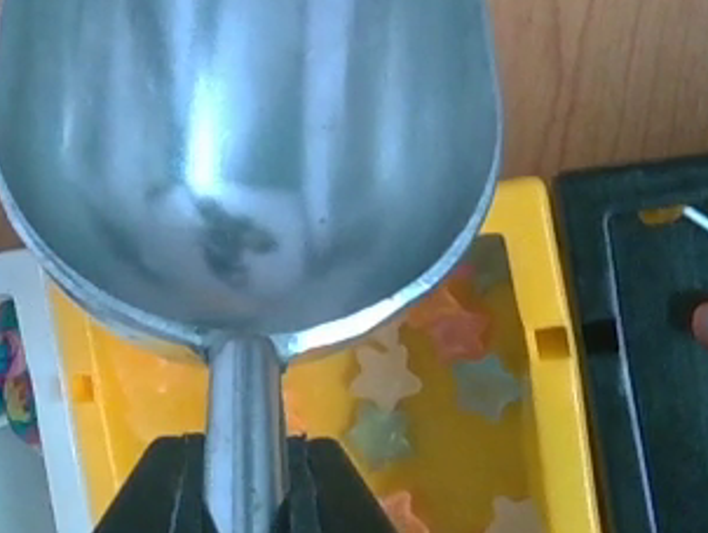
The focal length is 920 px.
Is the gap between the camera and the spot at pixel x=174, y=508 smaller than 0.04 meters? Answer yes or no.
no
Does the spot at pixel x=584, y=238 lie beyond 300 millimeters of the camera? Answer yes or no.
no
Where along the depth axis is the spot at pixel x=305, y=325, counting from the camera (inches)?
Roughly 3.8 inches from the viewpoint.
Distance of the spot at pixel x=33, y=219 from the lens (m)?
Roughly 0.093 meters from the viewpoint.
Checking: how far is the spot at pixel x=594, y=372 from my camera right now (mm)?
About 202 millimeters from the camera.
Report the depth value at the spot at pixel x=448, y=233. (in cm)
Around 10.0 centimeters.
